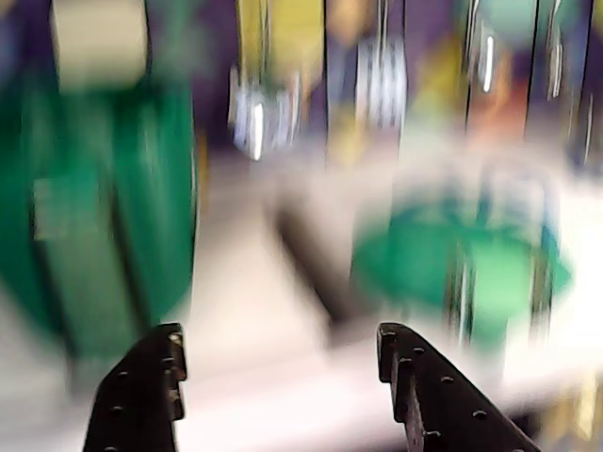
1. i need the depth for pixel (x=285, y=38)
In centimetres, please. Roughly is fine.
41cm
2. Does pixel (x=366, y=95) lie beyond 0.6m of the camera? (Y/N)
N
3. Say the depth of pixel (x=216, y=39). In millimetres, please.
396mm
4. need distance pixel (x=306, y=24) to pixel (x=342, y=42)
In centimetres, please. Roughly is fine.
3cm
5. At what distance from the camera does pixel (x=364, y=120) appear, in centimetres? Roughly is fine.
46cm
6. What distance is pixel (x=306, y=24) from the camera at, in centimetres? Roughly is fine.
41cm
